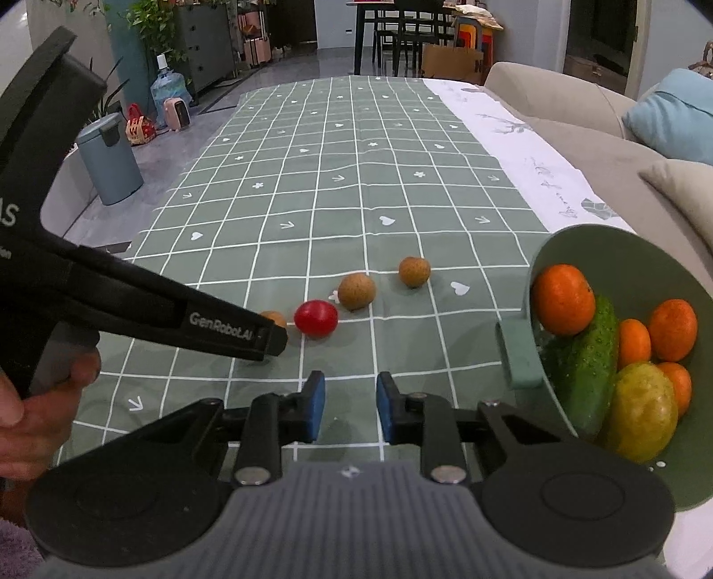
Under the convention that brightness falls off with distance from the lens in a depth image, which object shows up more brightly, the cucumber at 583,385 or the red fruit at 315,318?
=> the cucumber
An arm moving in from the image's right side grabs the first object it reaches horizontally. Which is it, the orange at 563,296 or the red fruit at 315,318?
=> the orange
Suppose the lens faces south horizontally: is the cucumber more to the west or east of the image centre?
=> west
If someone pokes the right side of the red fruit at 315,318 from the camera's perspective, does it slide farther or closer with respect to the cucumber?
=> farther
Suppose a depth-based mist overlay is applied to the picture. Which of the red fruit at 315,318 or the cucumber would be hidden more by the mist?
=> the red fruit
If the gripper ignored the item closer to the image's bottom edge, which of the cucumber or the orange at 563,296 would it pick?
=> the orange
